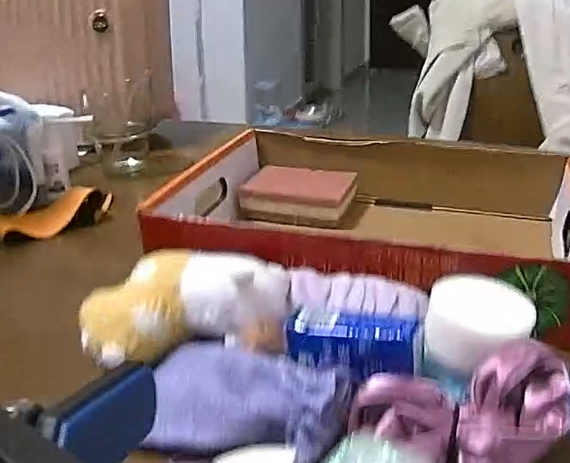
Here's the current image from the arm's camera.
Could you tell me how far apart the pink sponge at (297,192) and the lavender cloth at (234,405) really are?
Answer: Approximately 30.1 cm.
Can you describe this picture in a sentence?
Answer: A cluttered brown table holds an open red cardboard box, with a plush toy, purple fabric, shiny pink material and other small items in front of it.
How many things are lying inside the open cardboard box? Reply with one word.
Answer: One
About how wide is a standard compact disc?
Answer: A standard compact disc is about 12 centimetres across.
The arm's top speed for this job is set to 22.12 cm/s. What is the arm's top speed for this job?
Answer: The arm's top speed is 22.12 cm/s.
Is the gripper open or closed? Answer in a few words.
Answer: It looks open.
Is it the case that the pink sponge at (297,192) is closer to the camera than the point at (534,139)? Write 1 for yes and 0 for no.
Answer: 1
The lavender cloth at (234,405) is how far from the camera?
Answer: Looks like 32.3 cm.
